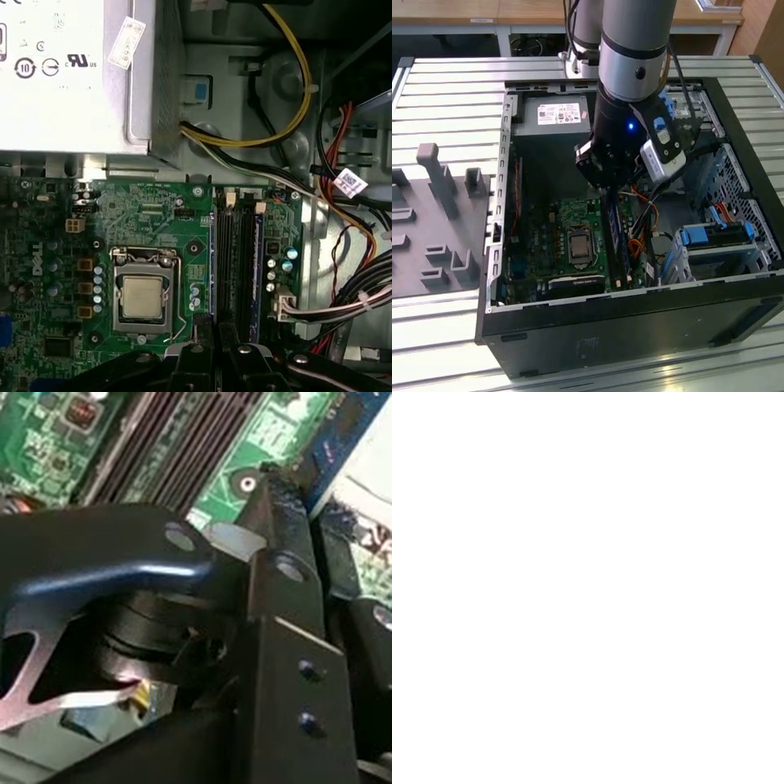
how much further back is point x=2, y=775 compared to point x=142, y=600
A) 28.3 centimetres
B) 19.9 centimetres
Answer: B
how much behind point x=234, y=741 is point x=271, y=562
A) 0.5 centimetres
B) 1.9 centimetres
C) 0.9 centimetres
D) 4.0 centimetres
Answer: D
In this picture, how far from the camera is point x=387, y=624?
A) 7.8 centimetres
B) 12.4 centimetres
Answer: B
Could you tell me how far apart point x=172, y=587 and point x=234, y=741 really are?
A) 5.3 centimetres
B) 3.2 centimetres
Answer: B
Depth reading at point x=310, y=556?
A) 28.2 centimetres
B) 13.2 centimetres
C) 6.2 centimetres
D) 2.9 centimetres
Answer: B
